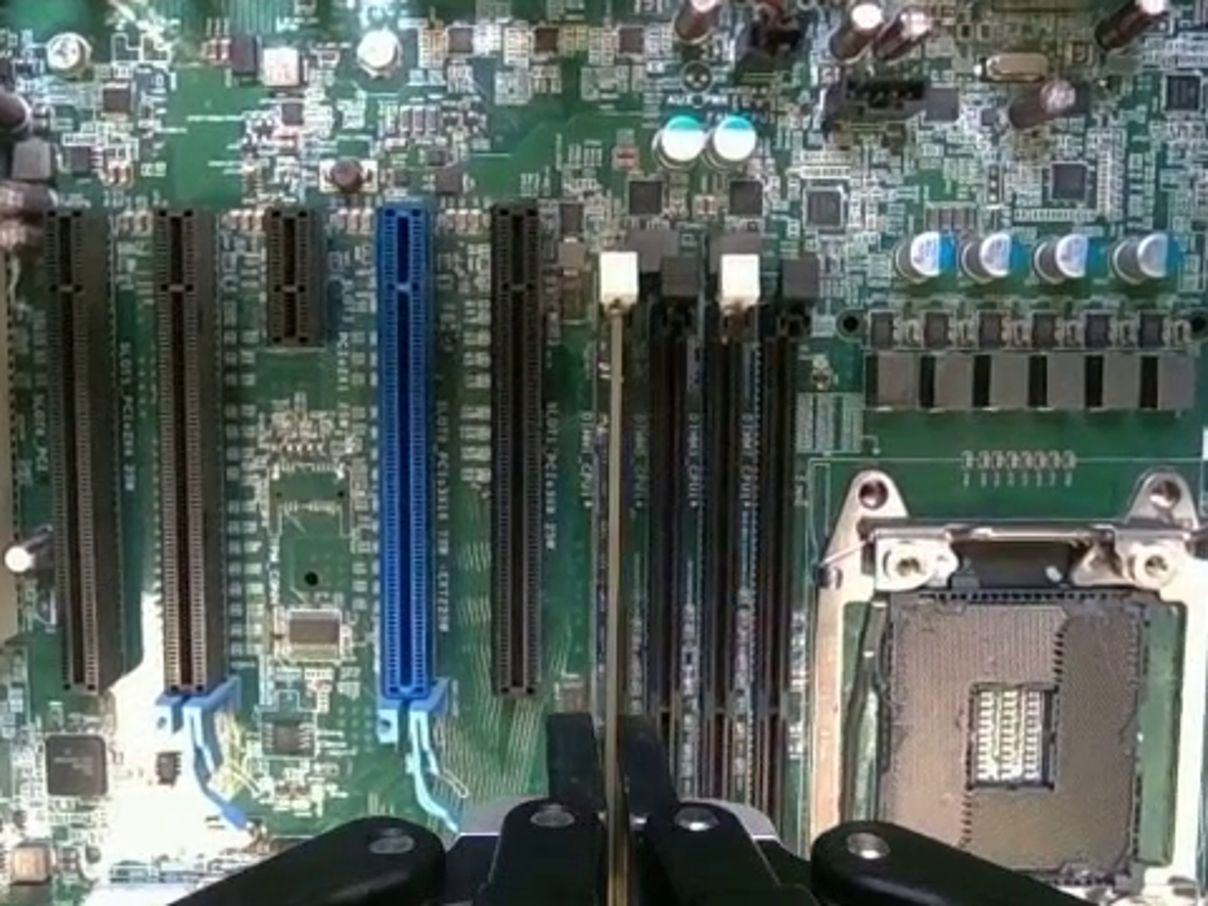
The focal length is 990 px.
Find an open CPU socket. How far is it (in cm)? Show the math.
Location: (1010, 721)
Edges: (812, 692), (1207, 704)
Apparent size = √((1207 − 812)² + (704 − 692)²) = 395 px
Actual size ≈ 7.7 cm
Distance from the camera = focal length × actual size / apparent size = 990 × 7.7 / 395 = 19.3 cm
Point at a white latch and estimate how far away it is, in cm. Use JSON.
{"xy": [615, 280], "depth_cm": 16.9}
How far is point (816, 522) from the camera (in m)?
0.189
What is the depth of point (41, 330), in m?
0.189
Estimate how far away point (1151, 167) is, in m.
0.184
